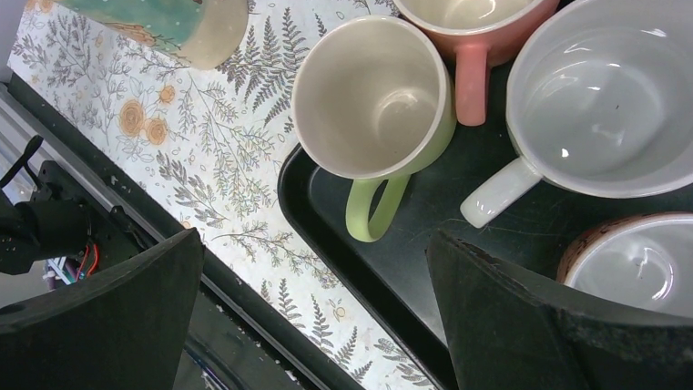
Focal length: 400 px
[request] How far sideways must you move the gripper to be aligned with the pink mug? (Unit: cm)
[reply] right by 11.0
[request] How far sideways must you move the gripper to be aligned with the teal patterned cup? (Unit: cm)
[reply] left by 10.4
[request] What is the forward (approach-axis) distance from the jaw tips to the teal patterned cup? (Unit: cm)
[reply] 20.6
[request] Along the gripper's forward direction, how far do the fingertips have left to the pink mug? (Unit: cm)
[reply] 17.9
